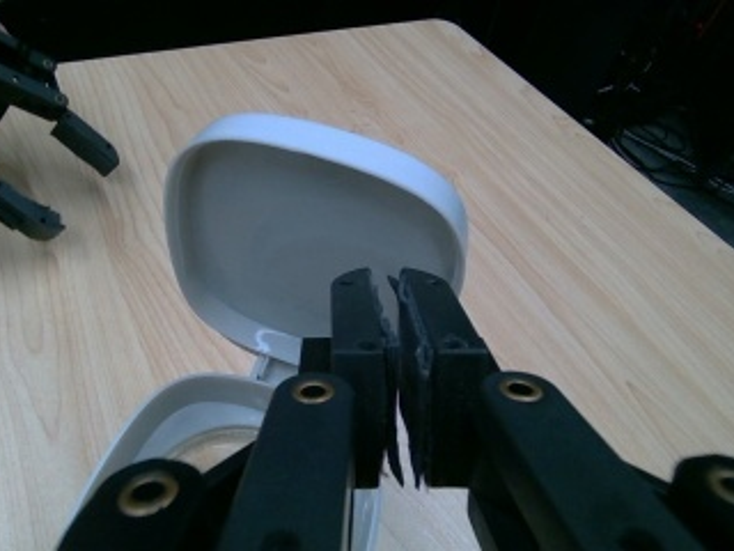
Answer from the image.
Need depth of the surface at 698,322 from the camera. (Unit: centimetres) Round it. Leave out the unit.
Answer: 34
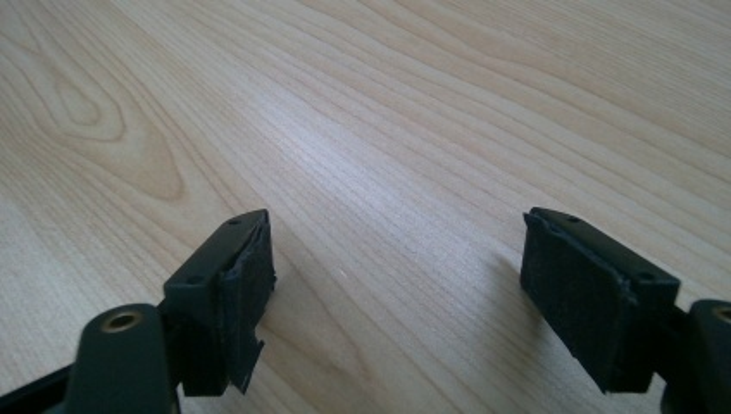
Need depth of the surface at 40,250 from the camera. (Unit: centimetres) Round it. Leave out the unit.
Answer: 11
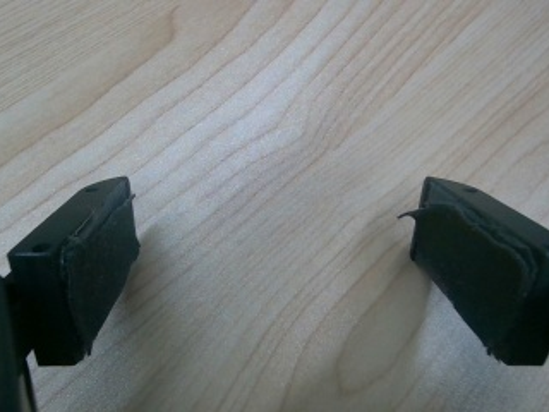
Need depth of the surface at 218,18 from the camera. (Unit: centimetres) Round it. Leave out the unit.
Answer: 14
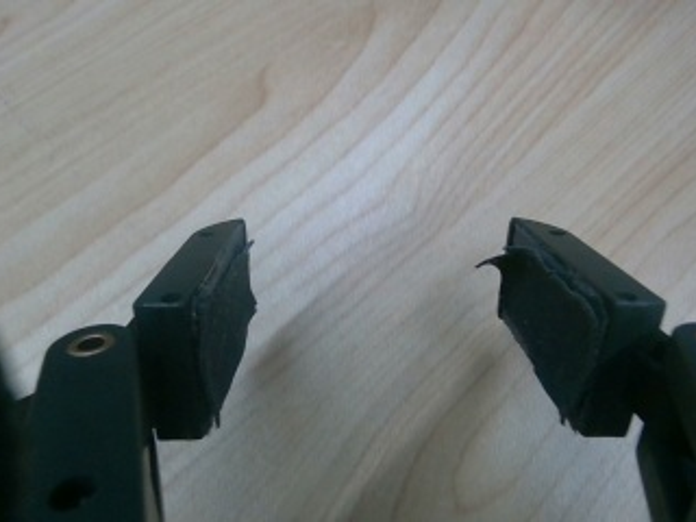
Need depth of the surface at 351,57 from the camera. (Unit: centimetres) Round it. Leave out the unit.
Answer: 16
